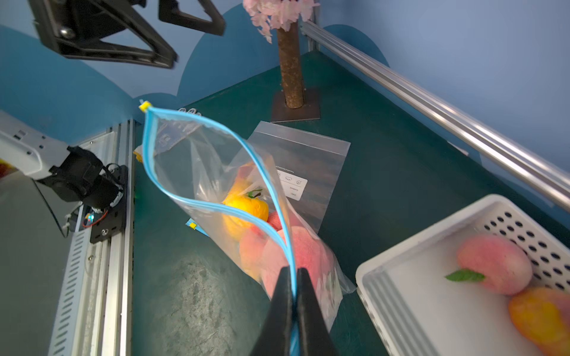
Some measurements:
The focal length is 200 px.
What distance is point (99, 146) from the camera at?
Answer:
Depth: 0.682 metres.
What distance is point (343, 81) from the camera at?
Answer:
Depth: 0.674 metres.
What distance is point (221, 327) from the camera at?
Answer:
Depth: 0.327 metres.
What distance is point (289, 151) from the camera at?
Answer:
Depth: 0.527 metres.
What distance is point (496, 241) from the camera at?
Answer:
Depth: 0.291 metres.
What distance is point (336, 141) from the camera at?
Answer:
Depth: 0.523 metres.
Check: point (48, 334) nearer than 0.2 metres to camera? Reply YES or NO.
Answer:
NO
